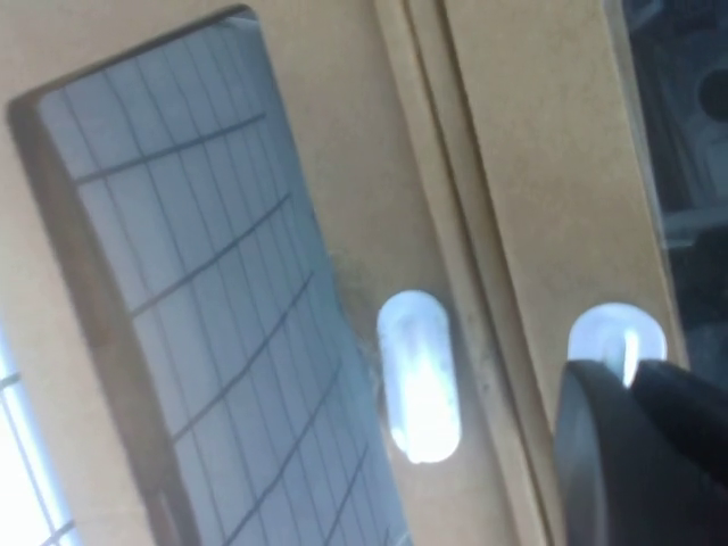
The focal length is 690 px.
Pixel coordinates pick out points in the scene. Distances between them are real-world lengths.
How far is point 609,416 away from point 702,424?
12 millimetres

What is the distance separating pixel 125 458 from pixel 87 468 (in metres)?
0.014

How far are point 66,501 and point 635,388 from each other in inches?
6.57

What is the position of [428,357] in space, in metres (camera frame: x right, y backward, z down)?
(0.016, -0.147, 0.017)

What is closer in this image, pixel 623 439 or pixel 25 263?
pixel 623 439

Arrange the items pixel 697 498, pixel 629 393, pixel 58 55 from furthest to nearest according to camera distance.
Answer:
pixel 58 55, pixel 629 393, pixel 697 498

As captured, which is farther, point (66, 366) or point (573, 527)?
point (66, 366)

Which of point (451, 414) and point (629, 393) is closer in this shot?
point (629, 393)

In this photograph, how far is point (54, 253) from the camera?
0.610 ft

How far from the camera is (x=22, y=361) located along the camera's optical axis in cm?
19.7

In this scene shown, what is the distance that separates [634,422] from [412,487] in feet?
0.261

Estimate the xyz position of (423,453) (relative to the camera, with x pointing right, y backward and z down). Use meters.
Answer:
(0.015, -0.152, 0.038)

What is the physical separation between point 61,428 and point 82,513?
0.026 m

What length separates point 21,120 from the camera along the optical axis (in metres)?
0.180

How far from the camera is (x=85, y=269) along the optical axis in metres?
0.185

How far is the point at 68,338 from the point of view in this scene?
7.50 inches

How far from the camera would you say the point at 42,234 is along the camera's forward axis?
0.609 feet

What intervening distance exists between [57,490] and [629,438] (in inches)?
6.79

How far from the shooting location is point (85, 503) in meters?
0.200

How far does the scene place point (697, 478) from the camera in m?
0.078

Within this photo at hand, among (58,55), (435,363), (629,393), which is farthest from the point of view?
(58,55)

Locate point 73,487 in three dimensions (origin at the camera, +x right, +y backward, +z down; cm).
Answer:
(-8.2, -20.1, 6.0)

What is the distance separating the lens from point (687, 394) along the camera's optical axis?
0.100 m
